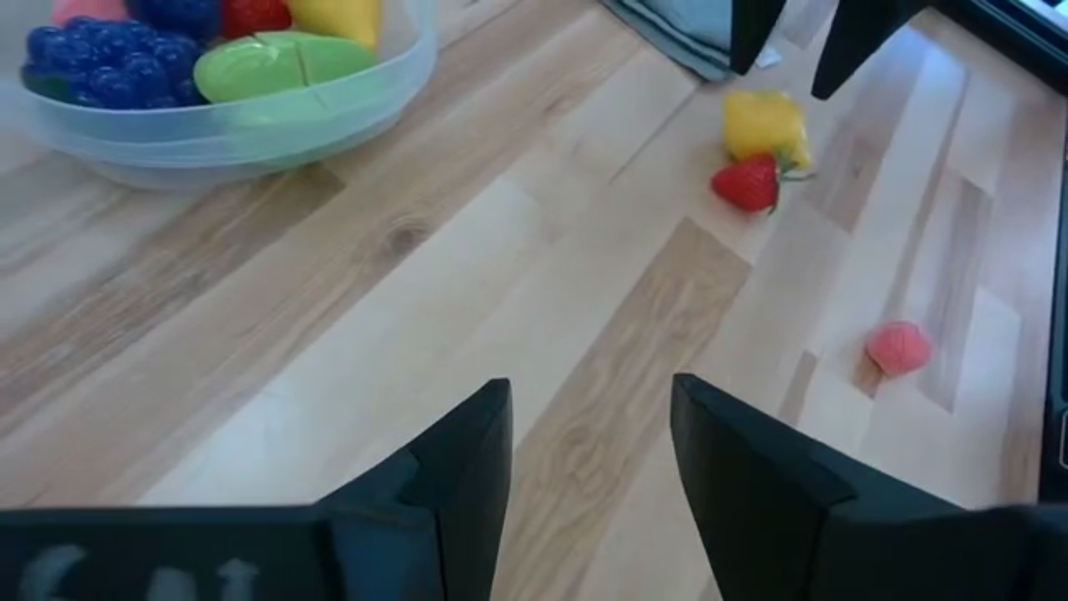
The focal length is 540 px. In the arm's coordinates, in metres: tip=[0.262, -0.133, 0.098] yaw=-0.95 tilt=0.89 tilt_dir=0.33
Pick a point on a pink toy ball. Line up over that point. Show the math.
Pink toy ball: pixel (898, 344)
Going straight down, the gripper lands at: (470, 488)
Offset right in the image ≈ 0.212 m
Offset up in the image ≈ 0.077 m
Image right, in the arm's axes = (cos(yaw), sin(yaw)) = (cos(-0.95), sin(-0.95)) = (0.582, -0.813)
Image up, in the arm's axes = (-sin(yaw), cos(yaw)) = (0.813, 0.582)
Move = offset right · image right + offset up · image up = 0.212 · (0.582, -0.813) + 0.077 · (0.813, 0.582) = (0.186, -0.128) m
Target = tip + move = (0.262, -0.133) + (0.186, -0.128) = (0.448, -0.261) m
Distance to move = √(0.186² + (-0.128)²) = 0.226 m
Lined up before the move (within 0.02 m)? 0.226 ≥ 0.02, so no
